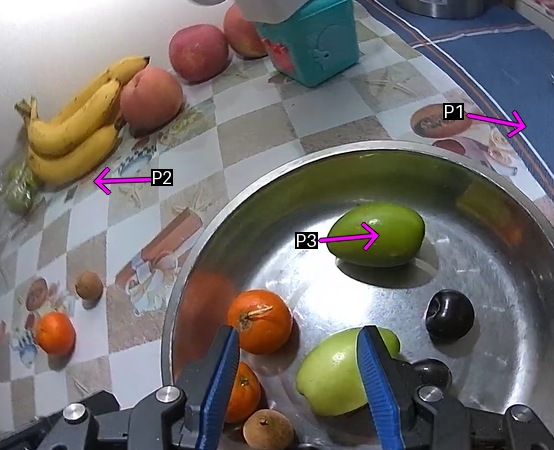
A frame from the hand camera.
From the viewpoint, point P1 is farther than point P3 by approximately 0.03 m.
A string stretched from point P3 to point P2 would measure 0.32 m.
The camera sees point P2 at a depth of 0.33 m.
